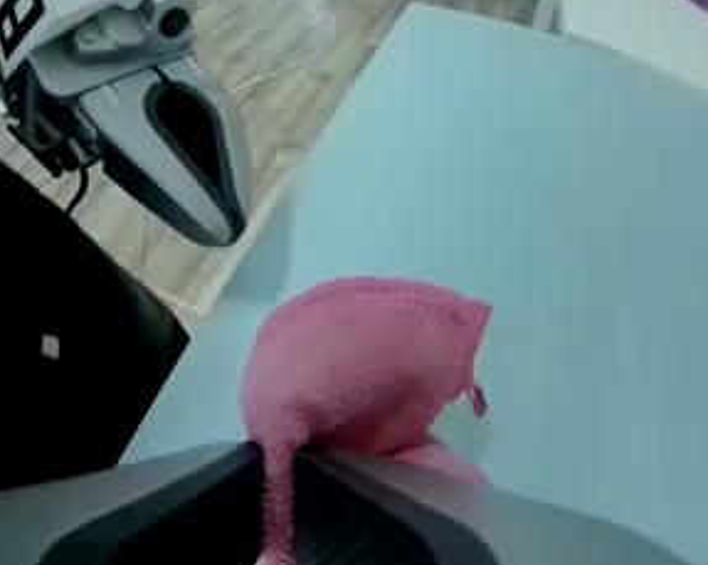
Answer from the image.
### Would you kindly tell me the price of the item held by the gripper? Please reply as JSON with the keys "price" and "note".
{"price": null, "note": "I'm sorry, the price can't be determined from the photo."}

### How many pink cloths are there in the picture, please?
Just one.

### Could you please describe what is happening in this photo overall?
A gripper at the bottom of the view is holding a piece of pink fabric above a smooth, pale blue surface. In the upper left, a grey and black mechanical device sits over a wood-look floor, with a large black object below it.

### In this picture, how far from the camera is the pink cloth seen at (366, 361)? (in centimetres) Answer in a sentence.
That's 11.6 cm.

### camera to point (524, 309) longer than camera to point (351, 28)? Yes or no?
no

